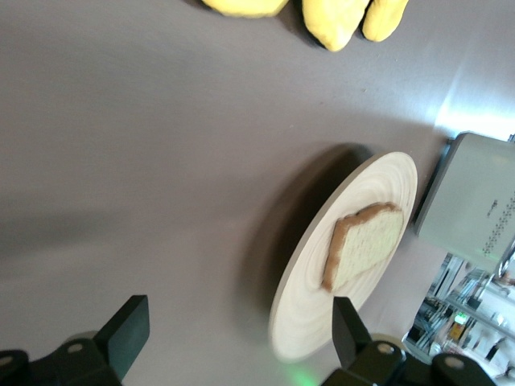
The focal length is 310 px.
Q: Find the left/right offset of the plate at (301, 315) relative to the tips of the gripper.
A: My estimate is 2.4 in right.
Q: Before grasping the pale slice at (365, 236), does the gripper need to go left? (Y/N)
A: N.
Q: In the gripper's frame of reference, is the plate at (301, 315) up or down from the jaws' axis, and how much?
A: I'd say 4.1 in down.
